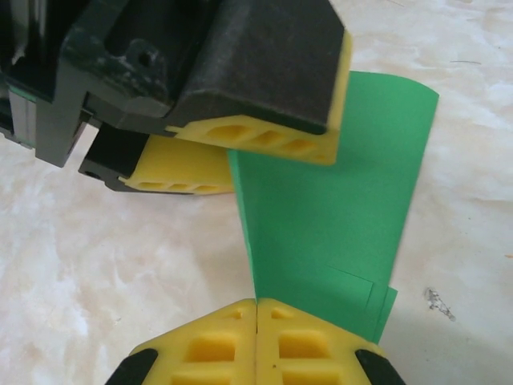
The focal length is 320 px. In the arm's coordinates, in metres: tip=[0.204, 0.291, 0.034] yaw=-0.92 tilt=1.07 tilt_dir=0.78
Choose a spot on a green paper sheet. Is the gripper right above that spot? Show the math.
Green paper sheet: at (323, 226)
Where the gripper would land: (276, 334)
Offset right in the image ≈ 0.023 m
Offset up in the image ≈ 0.042 m
Image right, in the arm's axes = (cos(yaw), sin(yaw)) = (cos(-0.92), sin(-0.92)) = (0.606, -0.796)
Image up, in the arm's axes = (-sin(yaw), cos(yaw)) = (0.796, 0.606)
Move = offset right × image right + offset up × image up = 0.023 × (0.606, -0.796) + 0.042 × (0.796, 0.606) = (0.047, 0.007) m
New position = tip + move = (0.204, 0.291) + (0.047, 0.007) = (0.251, 0.298) m
Length of the move = √(0.047² + 0.007²) = 0.048 m
Lined up (within 0.02 m)? 0.048 ≥ 0.02, so no
